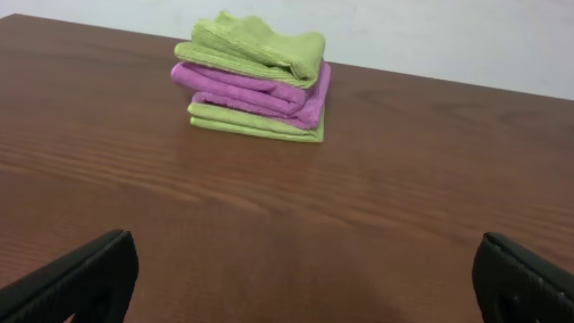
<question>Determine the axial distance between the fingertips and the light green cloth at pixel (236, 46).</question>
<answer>31.1cm.</answer>
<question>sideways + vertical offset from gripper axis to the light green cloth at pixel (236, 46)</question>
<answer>6.8cm left; 3.0cm down.</answer>
